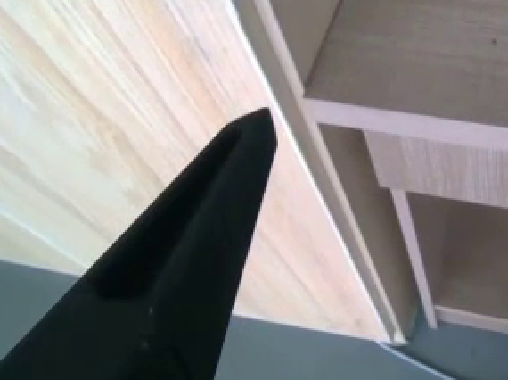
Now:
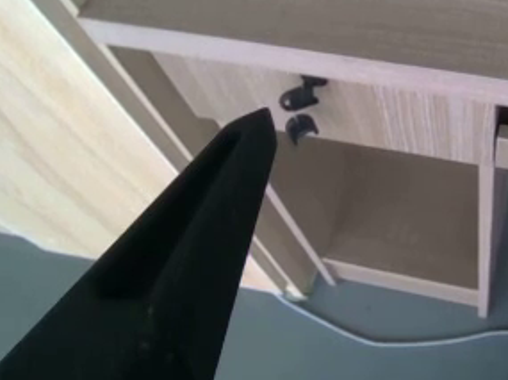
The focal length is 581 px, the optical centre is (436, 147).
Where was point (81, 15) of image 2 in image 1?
[306, 95]
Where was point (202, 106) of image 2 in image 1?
[396, 180]
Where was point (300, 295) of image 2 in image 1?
[402, 340]
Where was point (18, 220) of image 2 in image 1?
hidden
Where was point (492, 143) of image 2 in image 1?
out of view
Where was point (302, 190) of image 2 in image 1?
[431, 240]
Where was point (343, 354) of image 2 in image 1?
out of view
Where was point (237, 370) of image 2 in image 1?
out of view
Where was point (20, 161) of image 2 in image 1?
hidden
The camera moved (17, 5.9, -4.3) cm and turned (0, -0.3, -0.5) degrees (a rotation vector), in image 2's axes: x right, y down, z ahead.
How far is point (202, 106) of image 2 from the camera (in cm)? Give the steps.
Match in image 1: (396, 180)
Lens distortion: small
Without the rotation = (396, 180) rotated by (0, 0.3, 0.5) degrees = (399, 180)
Parallax in x = 399 - 202 = 197 px
Pixels from centre = 399 - 436 = -37 px
Depth = (focal length × move right - pixels from centre × move ahead) / parallax = (581 × 17 - (-37) × (-4.3)) / 197 = (9877 - 159.1) / 197 = 9717.9 / 197 = 49.3 cm
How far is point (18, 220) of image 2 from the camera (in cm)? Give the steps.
Match in image 1: hidden, so can't triangulate
Estimated depth ≈ 84.5 cm
